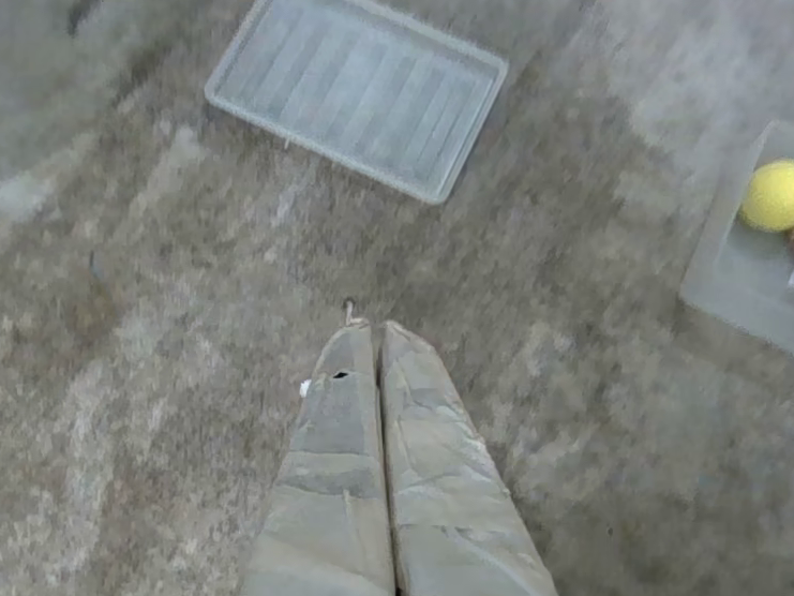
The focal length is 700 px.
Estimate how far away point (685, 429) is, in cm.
66.1
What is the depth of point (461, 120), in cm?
71.7
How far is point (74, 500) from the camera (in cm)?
62.7
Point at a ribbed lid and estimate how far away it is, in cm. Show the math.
Pixel: (360, 86)
Edge pixels: (239, 29), (477, 136)
Size in pixels = sqrt((477 - 239)^2 + (136 - 29)^2) = 261 px
Real size ≈ 27.4 cm
Depth = focal length * real size / size in pixels = 700 * 27.4 / 261 = 73.5 cm
